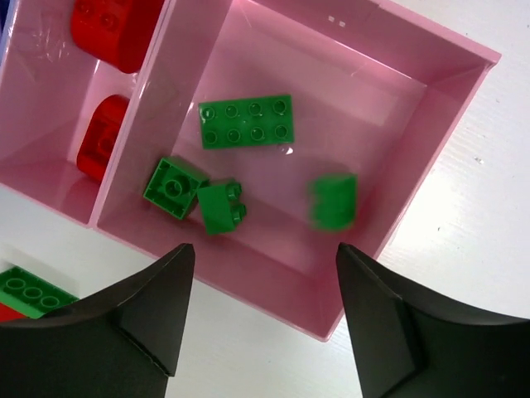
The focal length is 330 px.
Is the green brick seen at (249, 122) thinner than 60 mm across?
A. No B. Yes
=> B. Yes
Horizontally, relative to the green brick seen at (249, 122), is the pink bin seen at (382, 82) left or right in the picture?
A. right B. left
=> A. right
